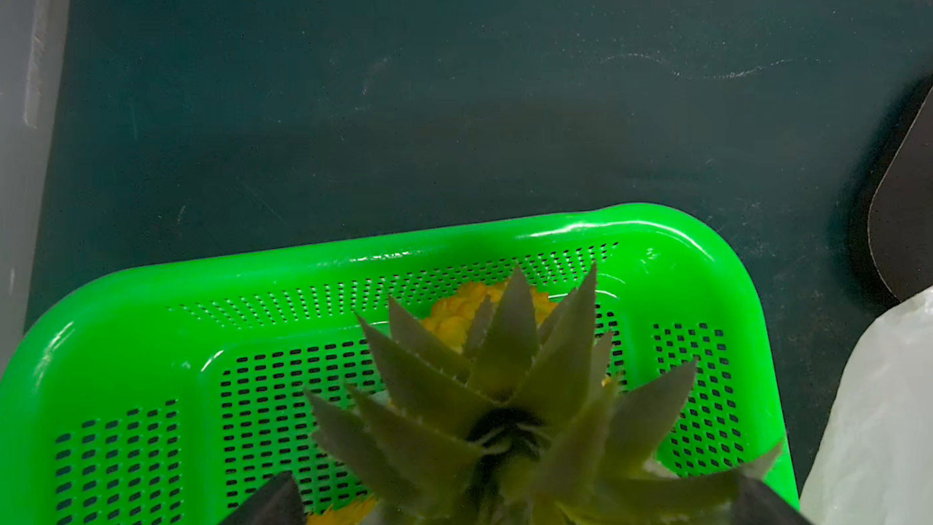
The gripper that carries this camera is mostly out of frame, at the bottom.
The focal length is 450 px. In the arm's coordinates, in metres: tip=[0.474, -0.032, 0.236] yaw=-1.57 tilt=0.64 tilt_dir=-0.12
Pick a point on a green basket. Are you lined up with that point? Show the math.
Green basket: at (366, 243)
Spot straight below the gripper: (488, 383)
Error right in the picture ≈ -0.064 m
Error up in the picture ≈ 0.075 m
Picture right, in the arm's axes = (cos(yaw), sin(yaw)) = (cos(-1.57), sin(-1.57)) = (0.001, -1.000)
Picture up, in the arm's axes = (-sin(yaw), cos(yaw)) = (1.000, 0.001)
Move = error right × picture right + error up × picture up = -0.064 × (0.001, -1.000) + 0.075 × (1.000, 0.001) = (0.075, 0.064) m
New position = tip + move = (0.474, -0.032) + (0.075, 0.064) = (0.549, 0.032) m
Distance to move = √(0.075² + 0.064²) = 0.099 m
Lined up (within 0.02 m)? 0.099 ≥ 0.02, so no
